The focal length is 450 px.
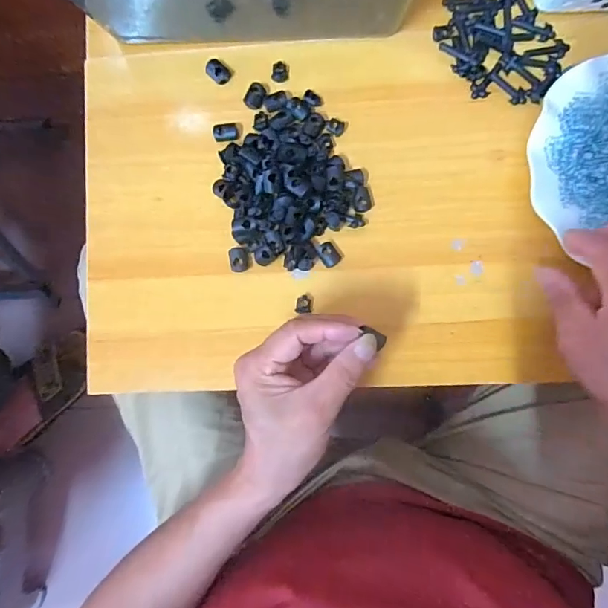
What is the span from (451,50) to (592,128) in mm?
129

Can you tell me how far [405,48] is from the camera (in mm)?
384

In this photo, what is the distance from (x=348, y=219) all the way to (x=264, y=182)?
0.248 feet

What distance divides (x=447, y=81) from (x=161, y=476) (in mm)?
440

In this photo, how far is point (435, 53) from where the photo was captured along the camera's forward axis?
379 mm

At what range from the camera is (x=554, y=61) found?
0.371 m

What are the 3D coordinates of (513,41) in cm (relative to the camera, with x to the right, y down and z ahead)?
(17.4, -21.8, 37.5)

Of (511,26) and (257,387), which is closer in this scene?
(257,387)

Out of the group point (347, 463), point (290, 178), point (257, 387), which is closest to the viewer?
point (257, 387)

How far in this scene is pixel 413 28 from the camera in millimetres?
382

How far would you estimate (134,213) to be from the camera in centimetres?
39.3

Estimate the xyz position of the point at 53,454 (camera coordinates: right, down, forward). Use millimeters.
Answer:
(-499, 300, 897)

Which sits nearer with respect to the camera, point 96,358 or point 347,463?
point 96,358

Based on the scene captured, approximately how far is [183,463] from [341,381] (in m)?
0.225

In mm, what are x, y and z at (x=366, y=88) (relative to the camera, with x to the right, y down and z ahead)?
(54, -184, 385)

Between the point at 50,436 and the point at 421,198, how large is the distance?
0.867 meters

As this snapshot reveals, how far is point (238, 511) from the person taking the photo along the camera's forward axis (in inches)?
12.24

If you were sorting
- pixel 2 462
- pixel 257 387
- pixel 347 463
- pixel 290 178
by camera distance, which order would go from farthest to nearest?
pixel 2 462
pixel 347 463
pixel 290 178
pixel 257 387

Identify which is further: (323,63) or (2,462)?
(2,462)

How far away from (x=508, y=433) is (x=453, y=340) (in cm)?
15.6

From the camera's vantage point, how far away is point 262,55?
39.0 centimetres

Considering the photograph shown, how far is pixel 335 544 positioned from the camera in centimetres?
33.5

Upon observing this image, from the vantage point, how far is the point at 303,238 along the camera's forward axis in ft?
1.223
